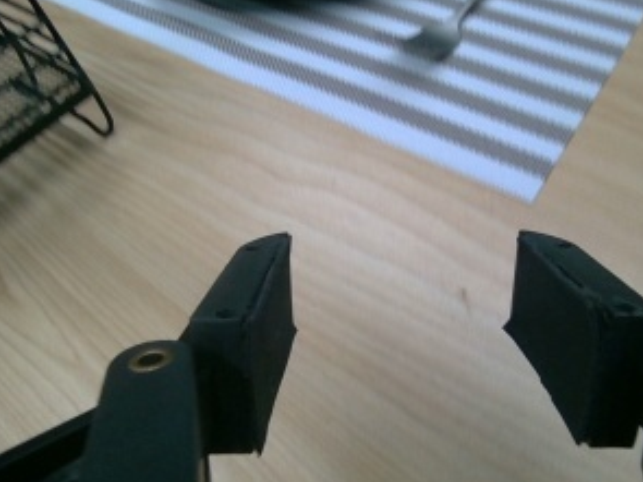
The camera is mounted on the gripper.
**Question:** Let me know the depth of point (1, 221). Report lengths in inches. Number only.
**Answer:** 9.0

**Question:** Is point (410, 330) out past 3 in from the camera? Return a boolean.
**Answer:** true

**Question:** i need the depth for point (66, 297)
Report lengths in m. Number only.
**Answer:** 0.200

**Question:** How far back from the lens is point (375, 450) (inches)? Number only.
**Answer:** 6.0

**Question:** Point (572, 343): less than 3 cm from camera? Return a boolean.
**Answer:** false

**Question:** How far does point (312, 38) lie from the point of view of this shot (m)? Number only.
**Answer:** 0.265

